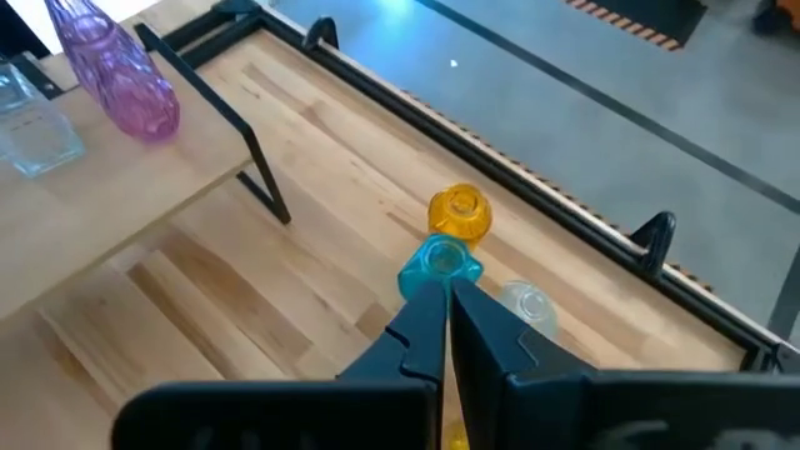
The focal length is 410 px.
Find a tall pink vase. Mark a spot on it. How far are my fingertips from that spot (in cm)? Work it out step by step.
Where the fingertips would meet: at (447, 293), depth: about 10.9 cm
Tall pink vase: at (120, 76), depth: about 33.9 cm
Ahead = object depth - fingertip depth = 33.9 - 10.9 = 23.0 cm
Right of the fingertips: about -25.4 cm
Down from the fingertips: about -14.4 cm
Distance = sqrt(ahead^2 + right^2 + down^2) = sqrt(23.0^2 + (-25.4)^2 + (-14.4)^2) = 37.2 cm
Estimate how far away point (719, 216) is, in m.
1.606
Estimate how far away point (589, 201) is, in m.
1.599
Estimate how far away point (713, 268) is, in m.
1.498
